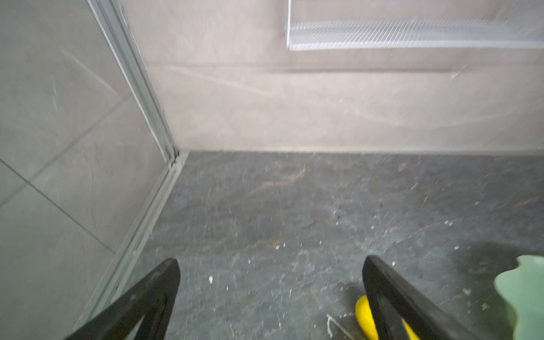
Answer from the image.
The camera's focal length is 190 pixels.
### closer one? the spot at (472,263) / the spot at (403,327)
the spot at (403,327)

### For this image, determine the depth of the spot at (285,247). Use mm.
367 millimetres

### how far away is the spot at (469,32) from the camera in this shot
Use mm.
364 millimetres

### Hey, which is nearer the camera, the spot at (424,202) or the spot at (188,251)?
the spot at (188,251)

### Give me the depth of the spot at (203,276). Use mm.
334 millimetres

